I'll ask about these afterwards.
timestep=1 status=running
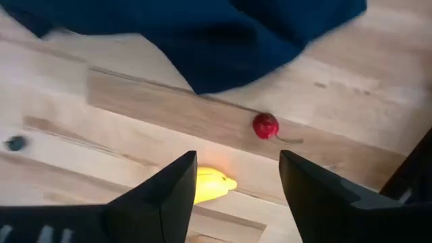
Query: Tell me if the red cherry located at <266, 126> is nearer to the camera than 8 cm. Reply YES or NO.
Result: NO
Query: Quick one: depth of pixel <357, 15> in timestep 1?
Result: 15.6 cm
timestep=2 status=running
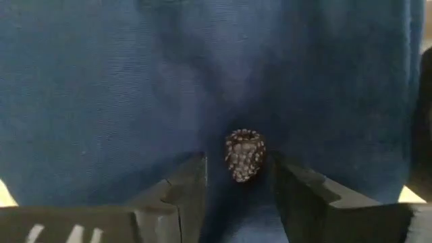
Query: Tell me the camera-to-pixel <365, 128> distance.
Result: 9.7 cm
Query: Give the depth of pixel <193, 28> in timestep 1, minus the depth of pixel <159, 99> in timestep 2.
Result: 4.1 cm
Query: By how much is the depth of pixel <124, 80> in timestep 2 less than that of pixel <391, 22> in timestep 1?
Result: 6.7 cm
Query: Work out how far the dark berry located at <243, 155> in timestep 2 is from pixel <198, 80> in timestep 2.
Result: 4.0 cm
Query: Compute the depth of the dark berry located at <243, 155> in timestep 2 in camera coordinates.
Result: 10.0 cm
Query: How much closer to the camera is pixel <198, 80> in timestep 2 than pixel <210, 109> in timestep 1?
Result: 9.7 cm
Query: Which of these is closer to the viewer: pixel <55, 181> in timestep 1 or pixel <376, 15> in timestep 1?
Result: pixel <376, 15> in timestep 1
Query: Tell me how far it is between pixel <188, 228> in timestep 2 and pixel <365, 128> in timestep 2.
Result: 8.6 cm
